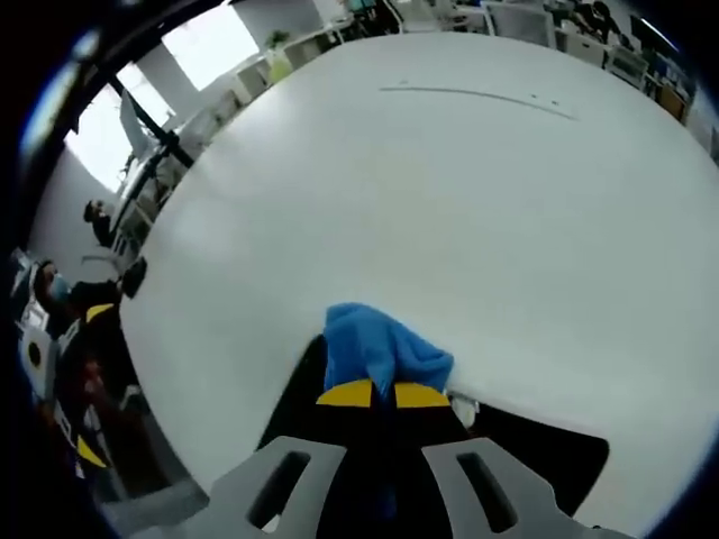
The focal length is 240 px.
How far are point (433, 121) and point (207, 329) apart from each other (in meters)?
0.33

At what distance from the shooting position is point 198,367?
179mm

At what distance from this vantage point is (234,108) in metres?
2.87

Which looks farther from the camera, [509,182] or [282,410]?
[509,182]

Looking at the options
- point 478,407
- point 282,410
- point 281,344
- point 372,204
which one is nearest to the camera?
point 478,407

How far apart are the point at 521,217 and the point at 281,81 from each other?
31.68 inches

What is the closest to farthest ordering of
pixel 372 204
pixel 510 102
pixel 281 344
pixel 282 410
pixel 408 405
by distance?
1. pixel 408 405
2. pixel 282 410
3. pixel 281 344
4. pixel 372 204
5. pixel 510 102

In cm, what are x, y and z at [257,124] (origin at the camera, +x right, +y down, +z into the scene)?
(-23.4, -31.1, 38.1)

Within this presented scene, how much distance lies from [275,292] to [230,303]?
0.06 metres

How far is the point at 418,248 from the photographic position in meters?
0.17

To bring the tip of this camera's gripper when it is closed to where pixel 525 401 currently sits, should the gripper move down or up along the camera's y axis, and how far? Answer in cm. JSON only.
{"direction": "down", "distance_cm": 2.2}

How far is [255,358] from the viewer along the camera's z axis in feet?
0.54

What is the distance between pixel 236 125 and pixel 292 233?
49.5 cm

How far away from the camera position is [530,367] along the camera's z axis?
0.11 meters

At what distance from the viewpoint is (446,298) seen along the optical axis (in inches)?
5.76

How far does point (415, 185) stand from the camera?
0.19 m

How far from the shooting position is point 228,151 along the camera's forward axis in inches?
14.46

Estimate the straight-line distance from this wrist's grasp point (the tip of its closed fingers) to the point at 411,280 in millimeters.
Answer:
61

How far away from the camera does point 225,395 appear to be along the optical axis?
0.521 feet

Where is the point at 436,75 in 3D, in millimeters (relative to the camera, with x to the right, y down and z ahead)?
(112, -333, 284)

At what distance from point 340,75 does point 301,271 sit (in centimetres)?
47.6

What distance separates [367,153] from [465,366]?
215 mm

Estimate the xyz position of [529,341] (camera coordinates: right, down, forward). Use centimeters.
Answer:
(10.0, 4.3, 11.9)

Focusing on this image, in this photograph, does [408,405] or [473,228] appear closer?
[408,405]

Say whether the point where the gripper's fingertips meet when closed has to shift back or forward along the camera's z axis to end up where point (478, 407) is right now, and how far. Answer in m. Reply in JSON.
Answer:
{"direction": "back", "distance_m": 0.020}

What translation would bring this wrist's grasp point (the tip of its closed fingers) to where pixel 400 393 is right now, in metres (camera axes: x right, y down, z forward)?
(0.002, -0.004, -0.036)

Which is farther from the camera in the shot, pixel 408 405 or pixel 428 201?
pixel 428 201
